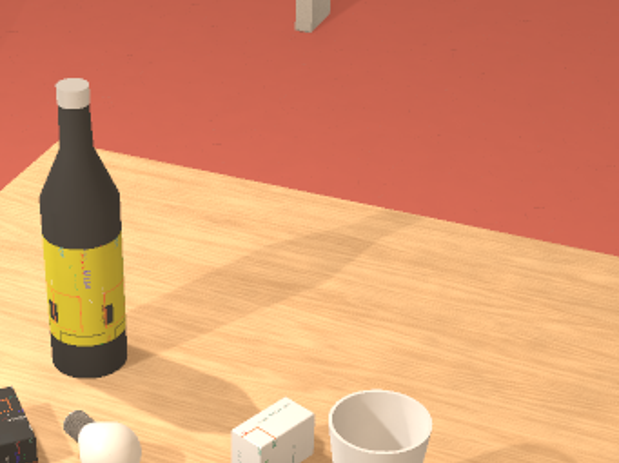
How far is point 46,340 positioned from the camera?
4.914ft

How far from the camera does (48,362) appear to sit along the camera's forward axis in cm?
146.5

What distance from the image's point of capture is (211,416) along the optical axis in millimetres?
1397

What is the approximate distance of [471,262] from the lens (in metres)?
1.66

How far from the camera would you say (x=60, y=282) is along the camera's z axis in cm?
139.0
